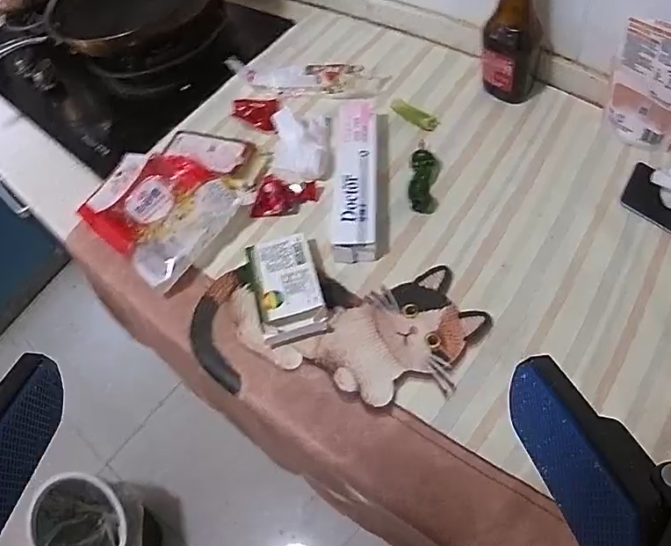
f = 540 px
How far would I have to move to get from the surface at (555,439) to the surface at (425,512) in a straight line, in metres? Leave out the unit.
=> 0.385
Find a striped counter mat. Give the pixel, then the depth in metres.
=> (535,214), 0.572 m
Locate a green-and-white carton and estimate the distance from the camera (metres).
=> (288,288), 0.538 m
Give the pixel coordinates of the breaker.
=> Can't see any breaker.
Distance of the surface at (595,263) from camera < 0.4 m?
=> No.
